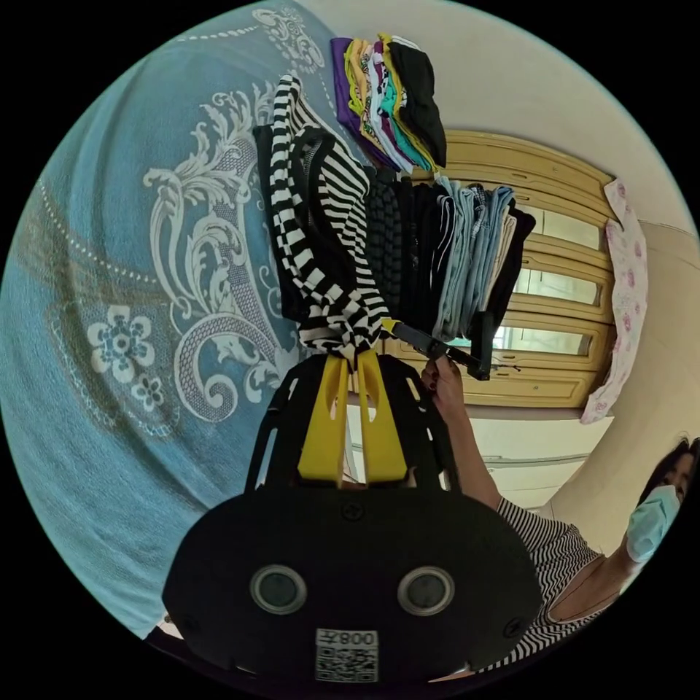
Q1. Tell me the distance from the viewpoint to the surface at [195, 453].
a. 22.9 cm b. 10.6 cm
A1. b.

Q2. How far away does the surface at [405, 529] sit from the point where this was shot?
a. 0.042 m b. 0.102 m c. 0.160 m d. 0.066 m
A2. a.

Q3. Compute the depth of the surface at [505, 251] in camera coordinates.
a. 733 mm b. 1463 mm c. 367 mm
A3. c.

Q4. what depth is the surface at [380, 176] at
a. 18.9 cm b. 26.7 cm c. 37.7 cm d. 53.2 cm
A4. c.

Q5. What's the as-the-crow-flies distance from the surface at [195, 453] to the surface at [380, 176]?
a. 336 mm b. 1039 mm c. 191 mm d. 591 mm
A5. d.

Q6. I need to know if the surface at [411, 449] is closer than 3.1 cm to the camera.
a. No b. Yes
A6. a.

